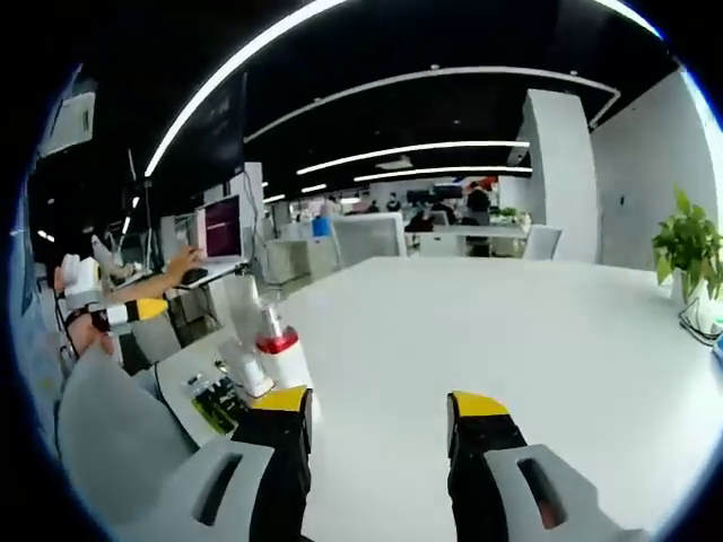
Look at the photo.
Input: Report the point-to-point distance between the red-capped bottle at (278, 350) and point (469, 130).
Output: 4.86m
Input: farther from camera: point (547, 245) or the red-capped bottle at (278, 350)?
Output: Point (547, 245)
Input: Point (210, 433) closer than point (469, 130)? Yes or no?
Output: Yes
Input: 1m: is point (319, 238) farther than that from the camera? Yes or no?
Output: Yes
Input: Looking at this photo, what's the depth of point (299, 261)?
Output: 3.72m
Input: How far does point (565, 213) lie from the point of view of this shot?
Output: 1.99m
Input: Distance from point (210, 433) to point (547, 245)?
Output: 2.07m
